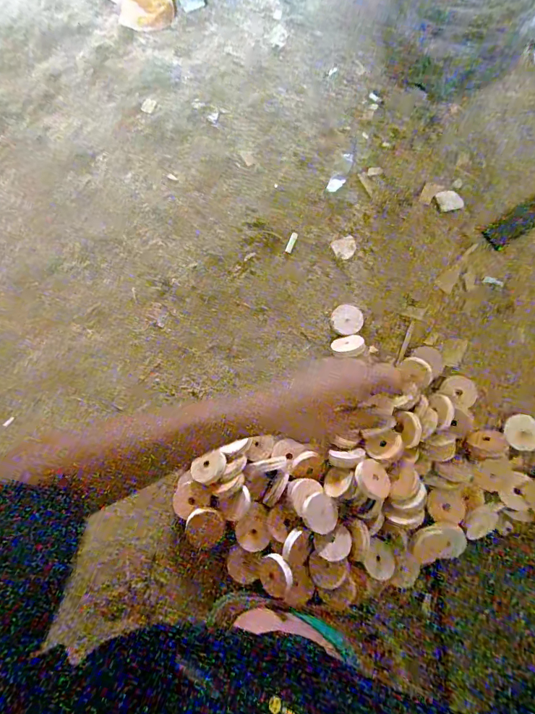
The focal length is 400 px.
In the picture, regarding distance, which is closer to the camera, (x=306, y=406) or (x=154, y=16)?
(x=306, y=406)

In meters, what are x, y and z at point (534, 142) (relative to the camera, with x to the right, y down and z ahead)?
(0.472, -0.379, 0.712)

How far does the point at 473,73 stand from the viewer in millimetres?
686

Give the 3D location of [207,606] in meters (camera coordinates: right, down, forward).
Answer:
(-0.074, 0.307, 0.506)

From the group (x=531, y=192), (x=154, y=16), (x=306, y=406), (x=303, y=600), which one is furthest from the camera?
(x=154, y=16)

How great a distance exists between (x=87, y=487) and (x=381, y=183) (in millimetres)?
667

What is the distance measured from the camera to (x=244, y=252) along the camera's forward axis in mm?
688

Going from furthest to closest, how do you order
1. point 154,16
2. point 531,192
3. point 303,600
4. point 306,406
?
point 154,16
point 531,192
point 306,406
point 303,600

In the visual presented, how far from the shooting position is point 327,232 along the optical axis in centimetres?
69.7

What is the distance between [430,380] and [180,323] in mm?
400

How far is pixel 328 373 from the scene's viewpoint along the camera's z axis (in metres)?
0.632

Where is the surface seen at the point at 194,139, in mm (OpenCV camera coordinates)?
(-138, -412, 739)

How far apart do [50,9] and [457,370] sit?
1.044m

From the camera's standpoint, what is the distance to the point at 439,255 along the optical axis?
0.670m

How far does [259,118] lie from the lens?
2.446ft

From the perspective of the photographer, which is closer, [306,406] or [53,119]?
[306,406]

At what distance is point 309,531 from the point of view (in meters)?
0.547

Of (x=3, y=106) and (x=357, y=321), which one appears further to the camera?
(x=3, y=106)

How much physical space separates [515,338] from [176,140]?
0.684m

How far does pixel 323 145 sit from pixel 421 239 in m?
0.253

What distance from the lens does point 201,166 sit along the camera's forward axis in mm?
728

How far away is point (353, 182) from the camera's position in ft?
2.320

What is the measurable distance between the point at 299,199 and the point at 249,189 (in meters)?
0.092
